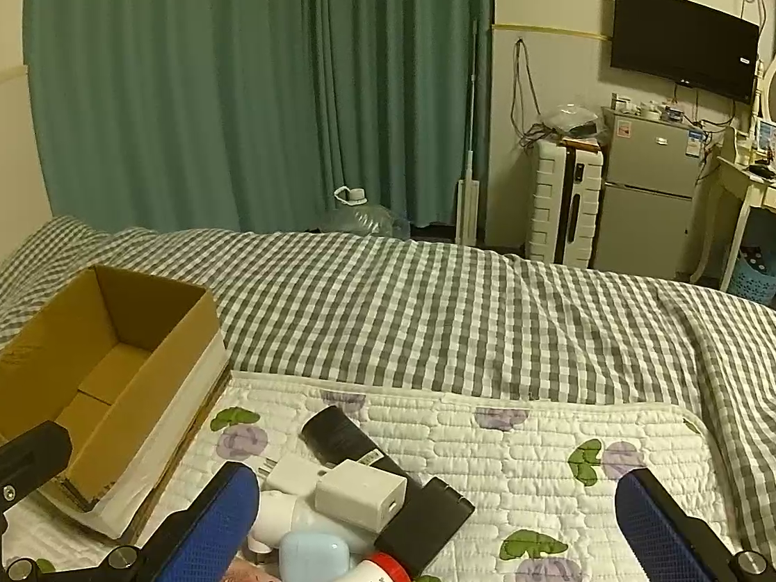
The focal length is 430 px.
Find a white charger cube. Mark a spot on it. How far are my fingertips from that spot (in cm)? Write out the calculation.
Where the fingertips would meet: at (442, 461), depth ≈ 12.9 cm
White charger cube: at (352, 492), depth ≈ 27.3 cm
Forward = object depth - fingertip depth = 27.3 - 12.9 = 14.4 cm
Right of the fingertips ≈ -5.9 cm
Down from the fingertips ≈ 6.4 cm
Distance = √(forward² + right² + down²) = √(14.4² + (-5.9)² + 6.4²) = 16.8 cm
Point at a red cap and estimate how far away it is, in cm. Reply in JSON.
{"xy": [395, 571], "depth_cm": 24.3}
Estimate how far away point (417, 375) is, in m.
0.398
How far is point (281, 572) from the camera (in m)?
0.248
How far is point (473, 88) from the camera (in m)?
1.850
